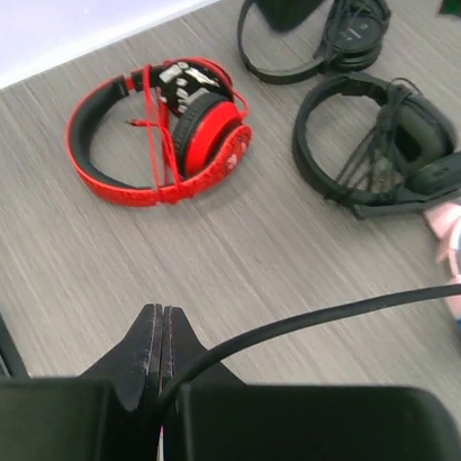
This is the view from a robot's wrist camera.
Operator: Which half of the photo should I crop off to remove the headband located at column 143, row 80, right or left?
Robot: left
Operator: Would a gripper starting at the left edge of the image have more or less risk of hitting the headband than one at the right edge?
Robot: more
